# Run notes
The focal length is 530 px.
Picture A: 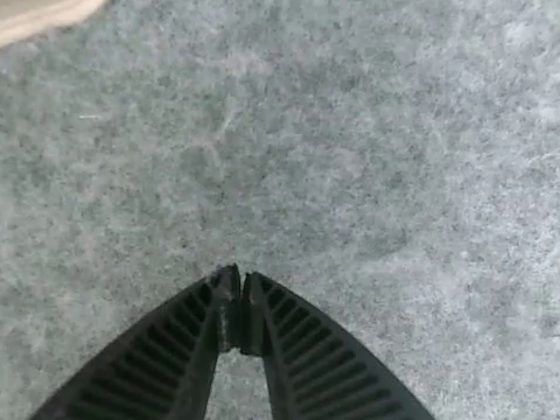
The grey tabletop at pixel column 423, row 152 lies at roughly 14.6 cm from the camera.
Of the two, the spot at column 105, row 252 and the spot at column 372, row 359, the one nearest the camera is the spot at column 372, row 359.
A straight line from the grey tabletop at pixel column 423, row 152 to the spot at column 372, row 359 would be 7.0 cm long.
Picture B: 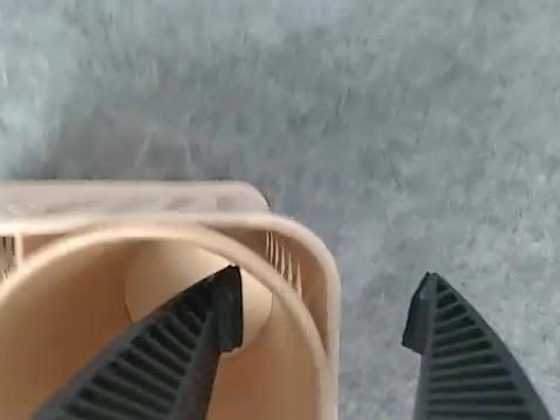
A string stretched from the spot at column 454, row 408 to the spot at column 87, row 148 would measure 22.0 cm.
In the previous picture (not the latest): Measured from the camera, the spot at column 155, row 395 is 8.7 cm away.
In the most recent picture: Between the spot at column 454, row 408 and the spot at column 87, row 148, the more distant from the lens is the spot at column 87, row 148.
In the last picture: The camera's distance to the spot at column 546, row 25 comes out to 28.0 cm.
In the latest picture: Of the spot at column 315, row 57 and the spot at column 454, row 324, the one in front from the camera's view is the spot at column 454, row 324.
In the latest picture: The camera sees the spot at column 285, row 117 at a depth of 26.8 cm.
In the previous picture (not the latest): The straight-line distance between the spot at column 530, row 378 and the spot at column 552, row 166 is 6.0 cm.
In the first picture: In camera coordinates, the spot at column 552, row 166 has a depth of 15.2 cm.
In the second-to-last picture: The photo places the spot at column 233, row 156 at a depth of 13.8 cm.
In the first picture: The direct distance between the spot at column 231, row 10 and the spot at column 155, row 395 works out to 9.5 cm.
